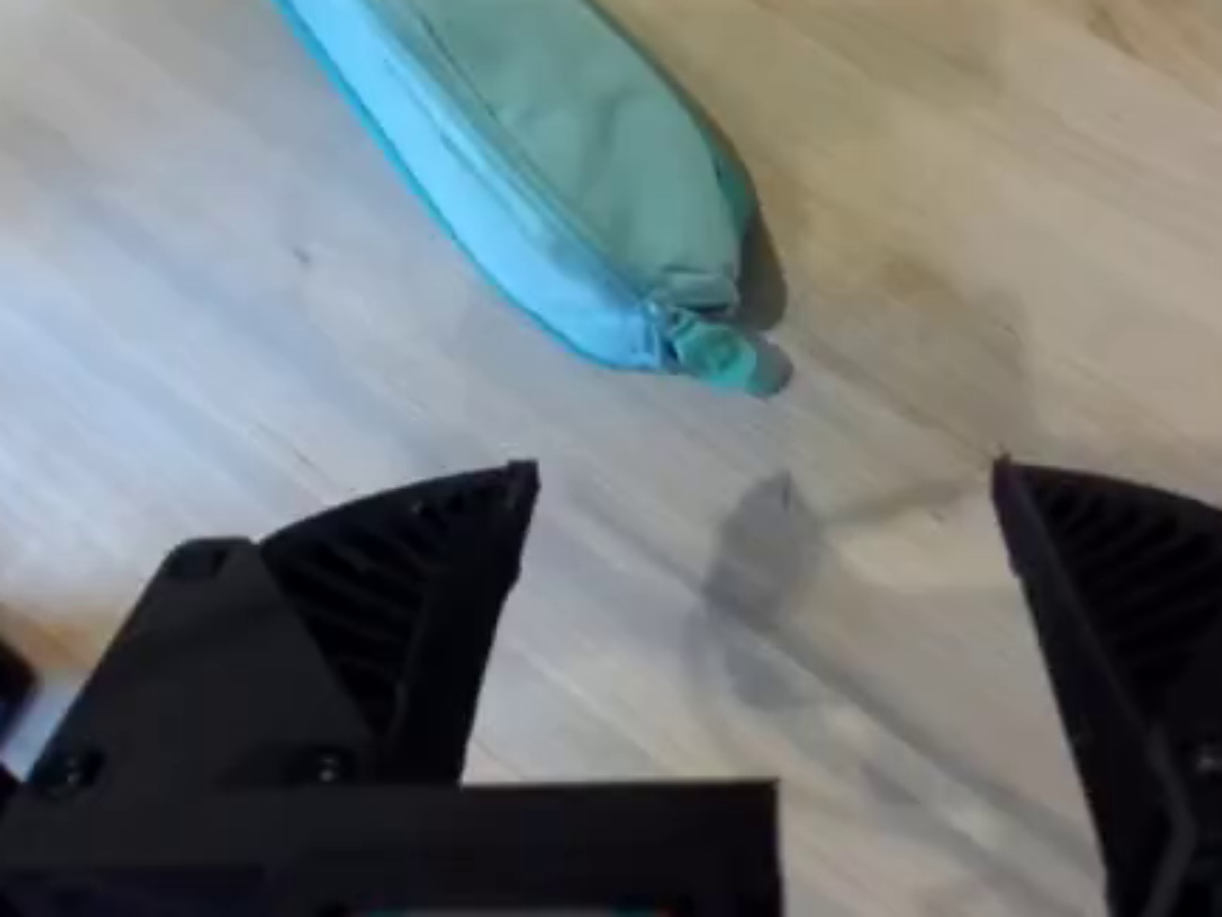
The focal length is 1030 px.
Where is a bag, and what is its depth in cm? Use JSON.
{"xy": [506, 114], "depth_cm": 28.0}
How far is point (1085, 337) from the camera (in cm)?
33.1
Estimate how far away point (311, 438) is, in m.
0.385
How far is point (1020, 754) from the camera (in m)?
0.333
